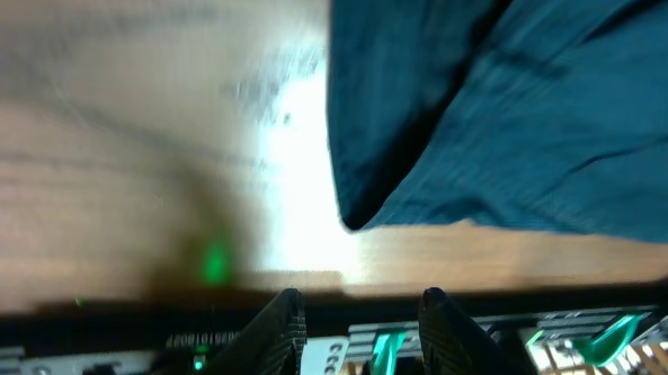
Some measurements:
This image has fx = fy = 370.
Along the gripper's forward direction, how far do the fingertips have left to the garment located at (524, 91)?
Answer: 9.1 cm along the approach axis.
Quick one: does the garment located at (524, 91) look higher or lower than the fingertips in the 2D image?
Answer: In the 2D image, the garment located at (524, 91) appears higher than the fingertips.
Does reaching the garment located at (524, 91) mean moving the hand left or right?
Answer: right
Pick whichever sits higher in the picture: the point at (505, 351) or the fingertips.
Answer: In the picture, the fingertips appear higher than the point at (505, 351).
